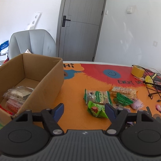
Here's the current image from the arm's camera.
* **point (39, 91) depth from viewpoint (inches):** 5.7
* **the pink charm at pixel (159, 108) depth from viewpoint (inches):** 10.2
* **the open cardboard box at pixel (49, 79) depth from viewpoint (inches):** 6.9
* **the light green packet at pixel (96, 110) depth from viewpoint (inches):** 8.3
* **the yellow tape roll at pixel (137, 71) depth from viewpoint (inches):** 17.9
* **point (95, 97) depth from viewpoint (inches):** 10.0
